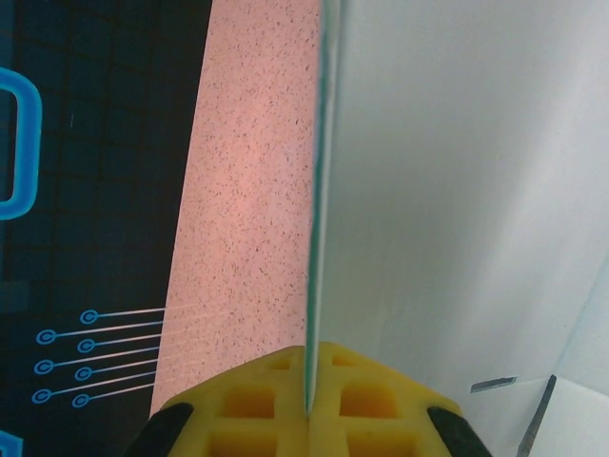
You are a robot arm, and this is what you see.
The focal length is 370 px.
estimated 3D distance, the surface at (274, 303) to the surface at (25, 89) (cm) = 28.7
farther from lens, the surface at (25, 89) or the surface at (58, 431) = surface at (58, 431)
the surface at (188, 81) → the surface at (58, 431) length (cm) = 43.2
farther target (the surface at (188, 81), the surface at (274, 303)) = surface at (188, 81)
